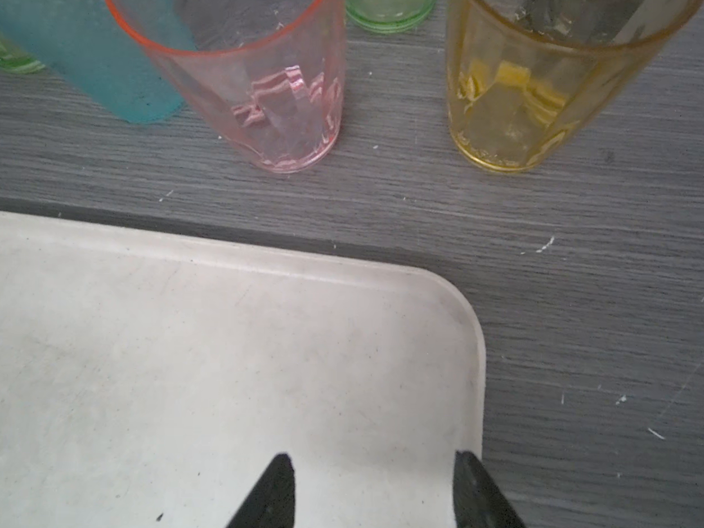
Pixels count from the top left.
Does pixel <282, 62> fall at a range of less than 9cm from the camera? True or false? false
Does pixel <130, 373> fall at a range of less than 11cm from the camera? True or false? false
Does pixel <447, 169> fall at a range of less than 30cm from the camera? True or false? true
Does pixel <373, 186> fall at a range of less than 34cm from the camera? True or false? true
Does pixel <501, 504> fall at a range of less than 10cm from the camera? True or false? true
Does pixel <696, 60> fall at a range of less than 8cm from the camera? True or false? false
